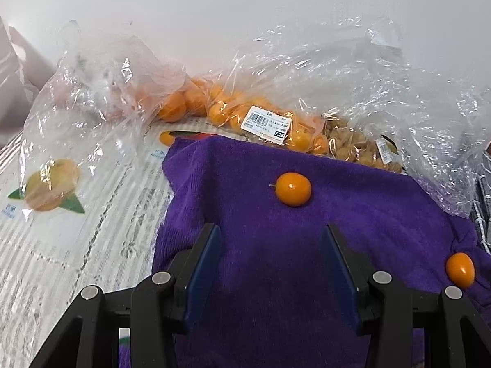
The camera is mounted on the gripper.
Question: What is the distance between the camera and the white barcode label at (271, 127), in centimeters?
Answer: ~32 cm.

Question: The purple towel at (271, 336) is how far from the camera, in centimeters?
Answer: ~13 cm.

